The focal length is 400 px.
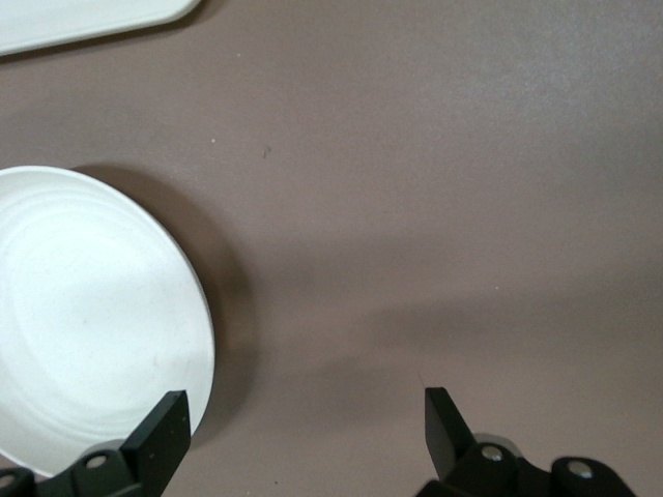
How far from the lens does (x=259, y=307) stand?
23.6 centimetres

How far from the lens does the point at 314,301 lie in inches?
9.05

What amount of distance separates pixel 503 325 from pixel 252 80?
0.187 meters

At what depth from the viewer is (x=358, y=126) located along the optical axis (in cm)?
20.7

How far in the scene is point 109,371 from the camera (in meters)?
0.257

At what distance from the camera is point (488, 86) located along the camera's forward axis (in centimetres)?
19.2

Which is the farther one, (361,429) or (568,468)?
(361,429)

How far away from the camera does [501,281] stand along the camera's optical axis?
209 millimetres

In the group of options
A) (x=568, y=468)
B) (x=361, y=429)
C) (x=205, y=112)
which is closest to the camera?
(x=568, y=468)

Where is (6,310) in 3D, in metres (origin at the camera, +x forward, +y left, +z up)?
(0.259, 0.214, -0.039)

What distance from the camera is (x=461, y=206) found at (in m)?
0.206

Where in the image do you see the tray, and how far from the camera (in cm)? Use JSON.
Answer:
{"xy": [83, 21], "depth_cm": 21.7}

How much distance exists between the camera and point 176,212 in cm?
23.3

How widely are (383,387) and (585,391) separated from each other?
108mm

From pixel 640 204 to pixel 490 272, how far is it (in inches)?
2.99

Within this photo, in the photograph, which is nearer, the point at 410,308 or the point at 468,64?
the point at 468,64

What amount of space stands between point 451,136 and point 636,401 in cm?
17.0

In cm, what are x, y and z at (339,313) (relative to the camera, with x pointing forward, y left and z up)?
(22.9, -0.3, -3.6)
